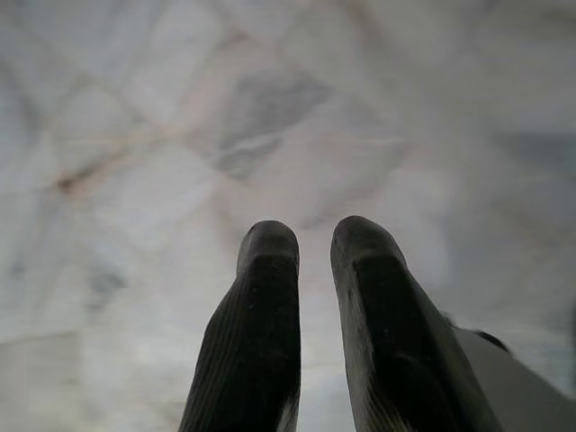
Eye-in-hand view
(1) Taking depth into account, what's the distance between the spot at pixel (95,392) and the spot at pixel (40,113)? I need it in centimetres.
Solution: Around 59.9 centimetres.
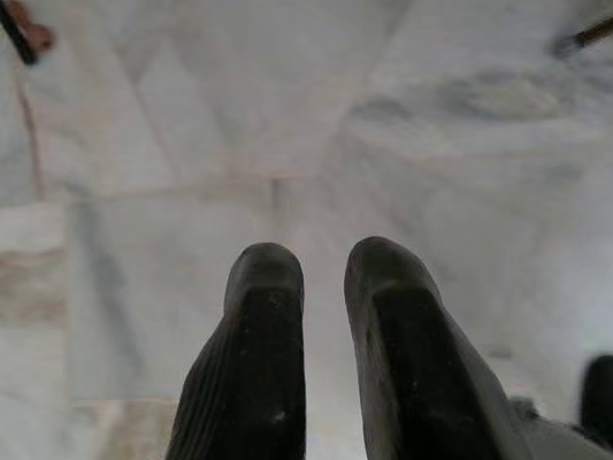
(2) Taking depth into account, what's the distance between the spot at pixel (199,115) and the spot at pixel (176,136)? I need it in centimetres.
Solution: Around 4.5 centimetres.
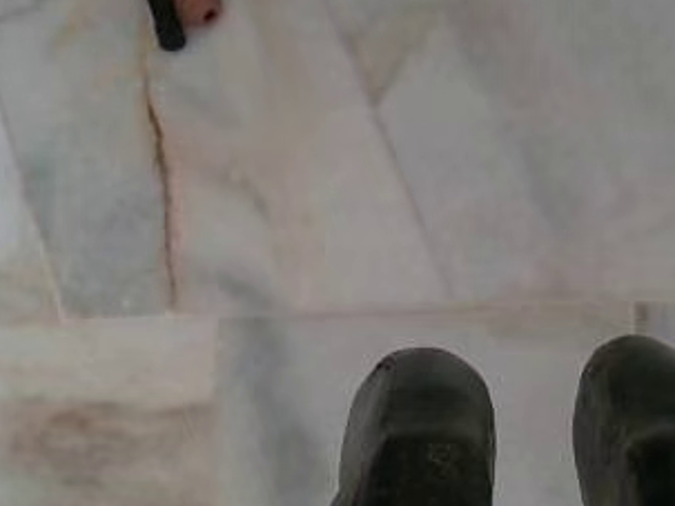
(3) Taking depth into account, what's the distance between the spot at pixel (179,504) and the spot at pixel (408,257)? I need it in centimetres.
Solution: Around 24.3 centimetres.
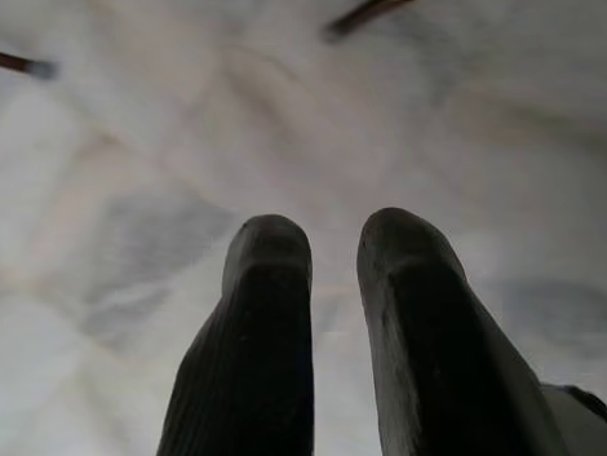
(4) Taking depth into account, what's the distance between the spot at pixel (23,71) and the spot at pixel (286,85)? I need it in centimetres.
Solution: Around 37.7 centimetres.
